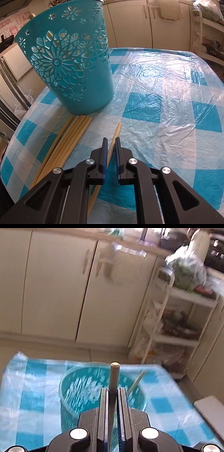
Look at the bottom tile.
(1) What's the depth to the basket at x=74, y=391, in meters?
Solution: It's 0.334 m away.
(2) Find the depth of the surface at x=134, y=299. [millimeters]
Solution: Maybe 1242 mm.
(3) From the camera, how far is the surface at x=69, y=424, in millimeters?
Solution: The surface at x=69, y=424 sits about 263 mm away.
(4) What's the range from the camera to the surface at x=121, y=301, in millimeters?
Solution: About 1236 mm from the camera.
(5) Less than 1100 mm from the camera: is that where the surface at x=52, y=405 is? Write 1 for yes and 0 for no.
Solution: 1
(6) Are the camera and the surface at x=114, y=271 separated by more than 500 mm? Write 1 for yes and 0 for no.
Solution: 1
